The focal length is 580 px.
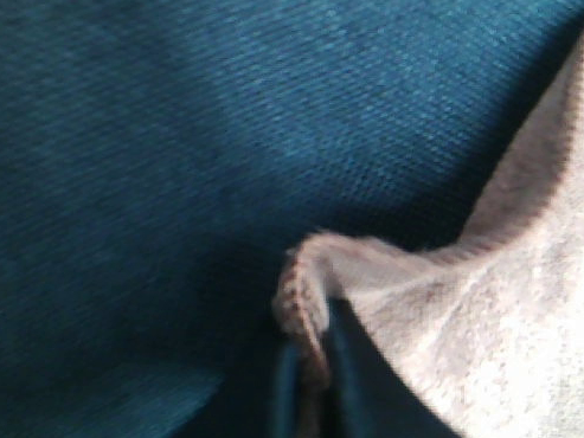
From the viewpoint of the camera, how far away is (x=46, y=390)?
105 mm

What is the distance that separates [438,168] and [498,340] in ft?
0.15

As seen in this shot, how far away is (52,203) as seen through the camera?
0.316 ft

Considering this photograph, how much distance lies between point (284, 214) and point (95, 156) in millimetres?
36

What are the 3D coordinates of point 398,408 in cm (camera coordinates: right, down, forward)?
(1.4, 2.5, 7.9)

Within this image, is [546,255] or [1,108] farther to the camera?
[546,255]

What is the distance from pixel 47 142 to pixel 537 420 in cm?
12.8

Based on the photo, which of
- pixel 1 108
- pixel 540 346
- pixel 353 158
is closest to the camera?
pixel 1 108

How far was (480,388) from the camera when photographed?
0.449 ft

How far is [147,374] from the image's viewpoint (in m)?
0.11

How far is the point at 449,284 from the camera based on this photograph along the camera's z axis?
128 millimetres

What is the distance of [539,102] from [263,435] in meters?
0.10

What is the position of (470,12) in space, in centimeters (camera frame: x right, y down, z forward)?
(3.6, -4.1, 11.5)

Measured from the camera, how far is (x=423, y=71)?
11.5 centimetres

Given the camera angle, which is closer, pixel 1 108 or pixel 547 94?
pixel 1 108

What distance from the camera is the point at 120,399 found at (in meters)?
0.11

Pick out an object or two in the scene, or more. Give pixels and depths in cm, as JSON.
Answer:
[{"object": "towel", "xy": [547, 322], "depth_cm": 14.2}]

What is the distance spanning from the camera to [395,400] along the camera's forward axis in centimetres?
8.1
